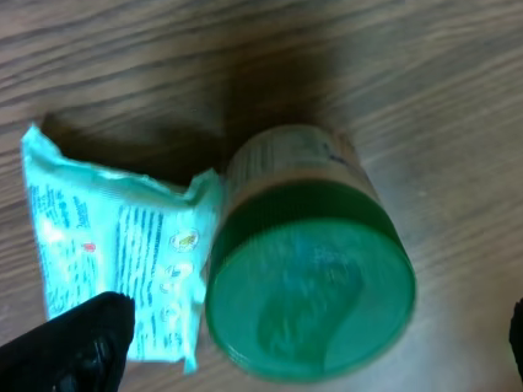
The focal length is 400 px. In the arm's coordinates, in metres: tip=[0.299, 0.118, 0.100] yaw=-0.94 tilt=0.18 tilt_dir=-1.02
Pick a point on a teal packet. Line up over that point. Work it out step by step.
Teal packet: at (125, 225)
Going straight down, the gripper lands at: (310, 262)
Gap right in the image ≈ -0.068 m
Gap up in the image ≈ -0.016 m, ignoring height (the point only appears above the landing spot because of the viewpoint)
Image right, in the arm's axes = (cos(yaw), sin(yaw)) = (cos(-0.94), sin(-0.94)) = (0.590, -0.808)
Image up, in the arm's axes = (-sin(yaw), cos(yaw)) = (0.808, 0.590)
Move = gap right × image right + gap up × image up = -0.068 × (0.590, -0.808) + (-0.016) × (0.808, 0.590) = (-0.053, 0.046) m
New position = tip + move = (0.299, 0.118) + (-0.053, 0.046) = (0.246, 0.164) m
Length of the move = √((-0.053)² + 0.046²) = 0.070 m
Lined up before moving (within 0.02 m)? 0.070 ≥ 0.02, so no
